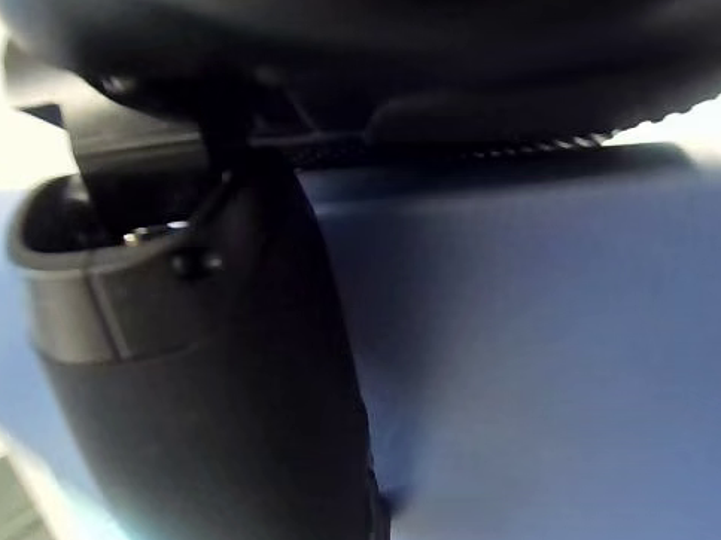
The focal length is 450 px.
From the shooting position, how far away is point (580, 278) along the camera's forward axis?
7.5 cm

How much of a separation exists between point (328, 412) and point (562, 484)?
63mm

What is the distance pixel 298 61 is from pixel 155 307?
0.031m

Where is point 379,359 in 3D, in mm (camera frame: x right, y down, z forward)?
(4, 18, 89)

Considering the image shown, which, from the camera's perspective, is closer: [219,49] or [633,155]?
[219,49]

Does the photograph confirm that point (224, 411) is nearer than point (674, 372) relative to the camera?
Yes

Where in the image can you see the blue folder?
(612, 360)

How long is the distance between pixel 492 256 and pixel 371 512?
0.172 ft

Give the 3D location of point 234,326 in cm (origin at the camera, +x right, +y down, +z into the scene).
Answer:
(-1.5, 0.7, 5.5)

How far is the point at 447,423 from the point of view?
0.307 feet

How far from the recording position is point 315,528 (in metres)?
0.067

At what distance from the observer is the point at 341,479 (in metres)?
0.070

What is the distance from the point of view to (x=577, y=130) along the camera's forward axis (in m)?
0.062

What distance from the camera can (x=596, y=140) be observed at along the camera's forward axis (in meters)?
0.072

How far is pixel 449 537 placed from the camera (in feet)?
0.356

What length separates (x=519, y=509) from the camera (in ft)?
0.330

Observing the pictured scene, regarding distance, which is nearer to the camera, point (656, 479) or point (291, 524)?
point (291, 524)

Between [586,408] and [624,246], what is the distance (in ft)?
0.116
